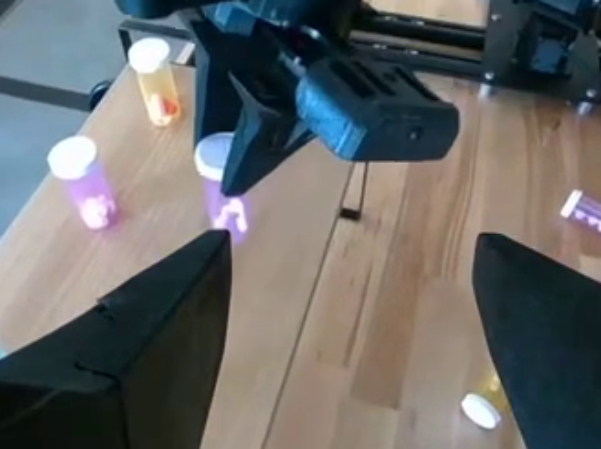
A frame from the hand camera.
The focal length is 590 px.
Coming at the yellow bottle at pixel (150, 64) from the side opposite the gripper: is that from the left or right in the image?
Left
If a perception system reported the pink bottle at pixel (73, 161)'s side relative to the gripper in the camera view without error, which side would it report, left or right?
Left
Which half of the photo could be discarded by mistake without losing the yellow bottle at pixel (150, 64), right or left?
Right
